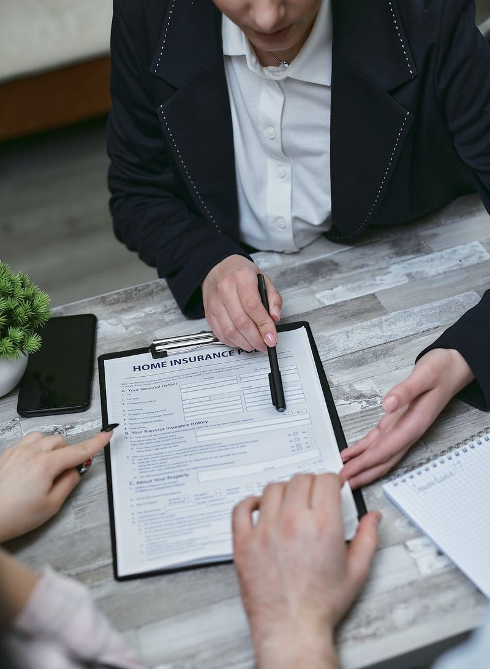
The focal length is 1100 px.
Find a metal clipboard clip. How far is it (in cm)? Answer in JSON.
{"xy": [182, 343], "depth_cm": 114.4}
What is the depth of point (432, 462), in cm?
100.3
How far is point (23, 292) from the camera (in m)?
1.091
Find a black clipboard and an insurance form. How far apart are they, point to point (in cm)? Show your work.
Black clipboard: pixel (196, 342), depth ≈ 114.5 cm
Insurance form: pixel (207, 447), depth ≈ 104.2 cm
Difference in the image plane ≈ 10.0 cm
Depth difference = 114.5 − 104.2 = 10.3 cm
Distance = √(difference in the image plane² + depth difference²) = √(10.0² + 10.3²) = 14.4 cm
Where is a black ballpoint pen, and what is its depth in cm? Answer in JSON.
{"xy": [272, 358], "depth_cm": 109.2}
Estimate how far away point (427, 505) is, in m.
0.975
